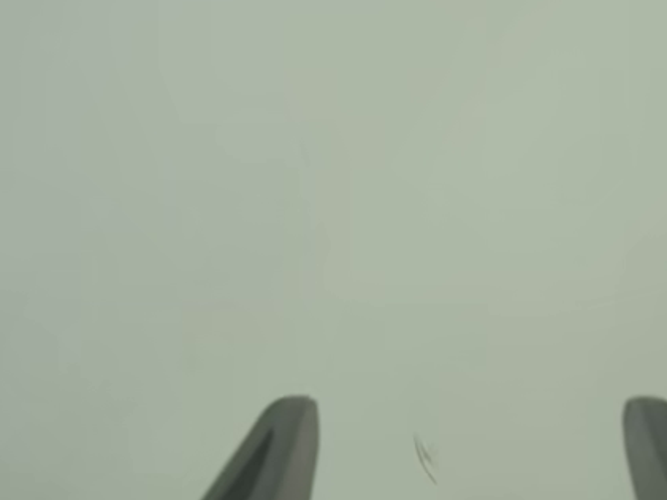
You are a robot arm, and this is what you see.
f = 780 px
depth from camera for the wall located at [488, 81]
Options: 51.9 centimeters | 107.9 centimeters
51.9 centimeters
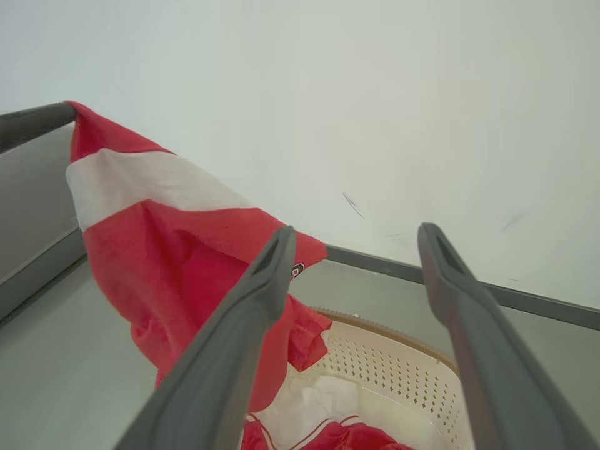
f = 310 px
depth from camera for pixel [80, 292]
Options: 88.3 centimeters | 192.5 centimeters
88.3 centimeters
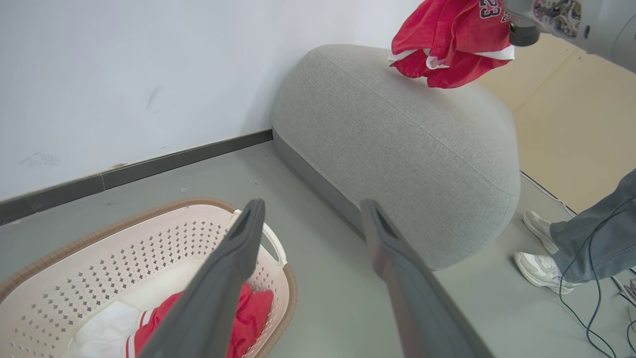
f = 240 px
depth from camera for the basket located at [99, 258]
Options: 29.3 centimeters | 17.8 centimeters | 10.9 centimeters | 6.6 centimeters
29.3 centimeters
